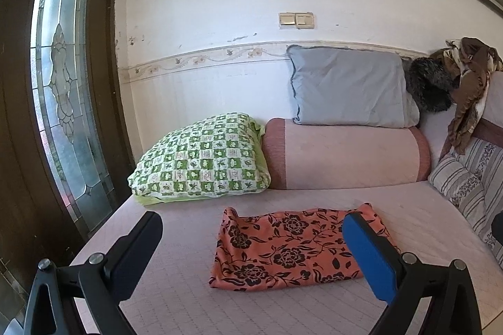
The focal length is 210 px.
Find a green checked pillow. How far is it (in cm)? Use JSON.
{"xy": [200, 158], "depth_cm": 76.1}
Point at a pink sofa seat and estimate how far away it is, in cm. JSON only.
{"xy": [252, 322], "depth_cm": 32.9}
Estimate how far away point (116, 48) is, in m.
1.014
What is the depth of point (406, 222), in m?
0.545
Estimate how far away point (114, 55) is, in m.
1.008
